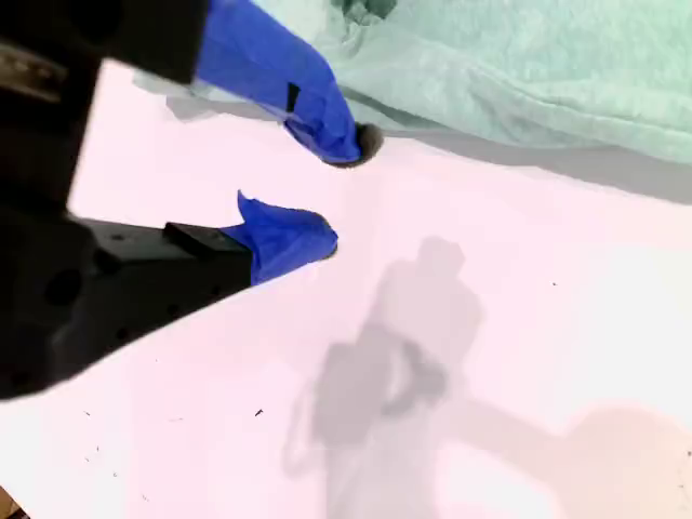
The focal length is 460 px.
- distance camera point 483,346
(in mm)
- About 158 mm from the camera.
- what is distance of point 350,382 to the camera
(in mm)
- The depth is 183 mm.
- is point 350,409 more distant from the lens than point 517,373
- yes
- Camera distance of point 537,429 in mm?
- Its depth is about 145 mm.
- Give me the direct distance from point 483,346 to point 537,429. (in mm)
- 31 mm or so.
